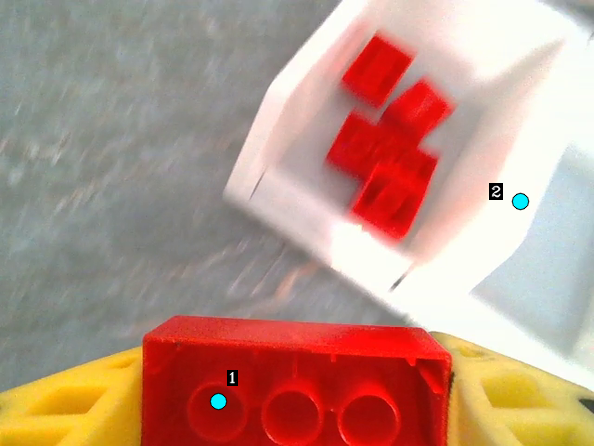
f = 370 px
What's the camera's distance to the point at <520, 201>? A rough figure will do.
7 inches

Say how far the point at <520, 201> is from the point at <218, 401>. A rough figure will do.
6 inches

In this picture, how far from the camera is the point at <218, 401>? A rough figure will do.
3 inches

